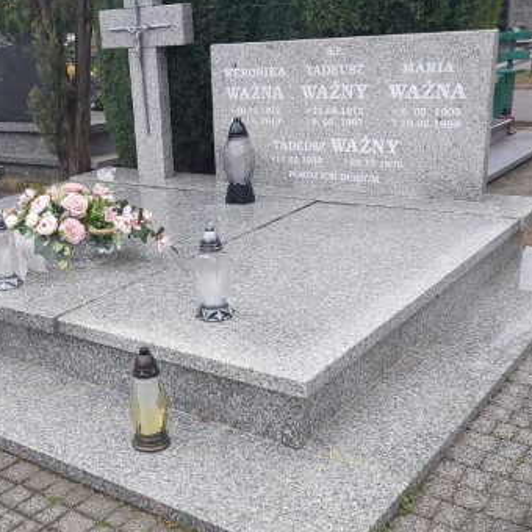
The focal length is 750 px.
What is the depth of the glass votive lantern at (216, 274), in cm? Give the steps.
Opposite edges: (213, 227), (212, 322)
Physical size ≈ 33.6 cm
Size in the image = √((213 - 212)² + (322 - 227)²) = 95 px
Distance from the camera = focal length × physical size / size in the image = 750 × 33.6 / 95 = 265.3 cm
